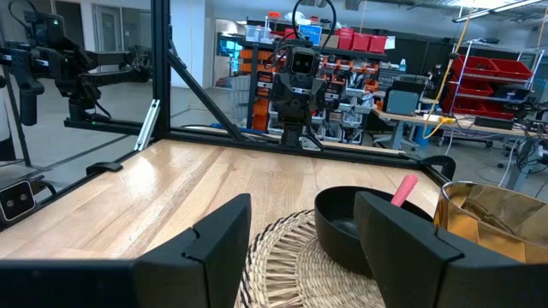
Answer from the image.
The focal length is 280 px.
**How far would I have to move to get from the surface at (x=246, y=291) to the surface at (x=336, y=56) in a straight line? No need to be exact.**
223 cm.

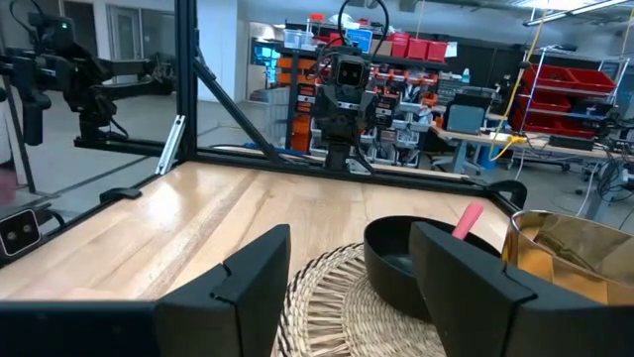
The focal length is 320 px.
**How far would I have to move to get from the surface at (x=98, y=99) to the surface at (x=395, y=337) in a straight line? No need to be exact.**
82 cm.

